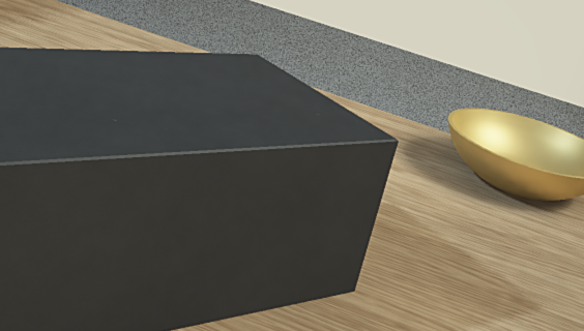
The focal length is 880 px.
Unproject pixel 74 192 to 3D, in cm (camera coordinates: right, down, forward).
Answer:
(-7.9, 1.0, 32.5)

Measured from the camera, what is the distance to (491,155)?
608 mm

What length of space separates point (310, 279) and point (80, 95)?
0.139 metres

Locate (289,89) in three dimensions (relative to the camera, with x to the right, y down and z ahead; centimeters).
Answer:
(-0.1, -3.9, 45.6)

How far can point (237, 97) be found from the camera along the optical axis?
0.424 m

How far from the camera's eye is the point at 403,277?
0.481 meters

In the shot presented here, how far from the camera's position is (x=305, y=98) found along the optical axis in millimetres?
448

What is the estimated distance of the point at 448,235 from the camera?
548 millimetres

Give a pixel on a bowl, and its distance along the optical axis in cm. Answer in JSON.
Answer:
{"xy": [527, 150], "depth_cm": 70.7}

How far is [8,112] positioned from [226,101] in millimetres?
105

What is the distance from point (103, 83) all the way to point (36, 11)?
0.431m

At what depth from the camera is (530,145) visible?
0.708 meters

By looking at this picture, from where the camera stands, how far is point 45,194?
31.8 cm

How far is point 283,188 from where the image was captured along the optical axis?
389 millimetres

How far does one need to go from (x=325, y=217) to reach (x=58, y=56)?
0.146m
